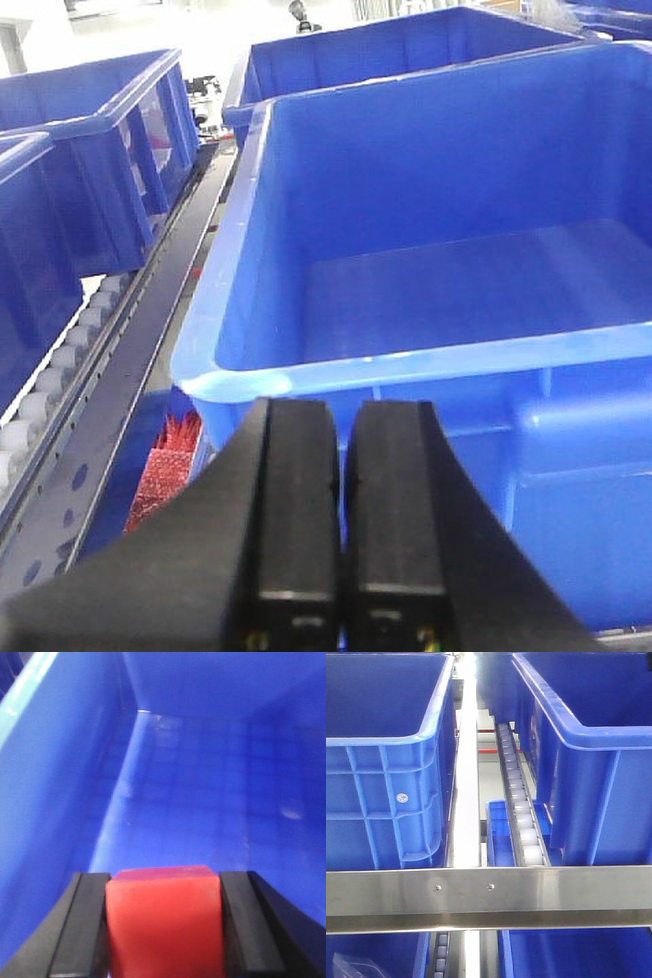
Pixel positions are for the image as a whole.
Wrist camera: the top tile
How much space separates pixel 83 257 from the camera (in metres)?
0.661

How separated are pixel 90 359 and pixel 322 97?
0.987 ft

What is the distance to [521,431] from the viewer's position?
0.702ft

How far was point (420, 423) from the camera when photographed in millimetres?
112

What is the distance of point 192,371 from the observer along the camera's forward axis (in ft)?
0.737

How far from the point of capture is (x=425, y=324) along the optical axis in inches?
20.78

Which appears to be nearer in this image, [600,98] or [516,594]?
[516,594]

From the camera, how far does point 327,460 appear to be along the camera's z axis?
0.337 feet

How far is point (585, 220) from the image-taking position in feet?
2.053

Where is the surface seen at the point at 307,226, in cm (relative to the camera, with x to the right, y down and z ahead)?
(-1.7, -9.2, 61.4)

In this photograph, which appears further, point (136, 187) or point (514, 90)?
point (136, 187)

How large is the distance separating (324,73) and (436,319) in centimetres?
56.5

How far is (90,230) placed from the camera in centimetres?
65.8

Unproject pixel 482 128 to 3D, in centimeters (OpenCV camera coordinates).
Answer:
(13.7, -17.3, 58.0)

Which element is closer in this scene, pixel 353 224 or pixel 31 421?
pixel 31 421

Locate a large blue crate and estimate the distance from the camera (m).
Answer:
(473, 369), 0.203 m

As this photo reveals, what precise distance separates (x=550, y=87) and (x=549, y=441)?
17.29 inches

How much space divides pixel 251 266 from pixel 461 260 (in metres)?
0.312
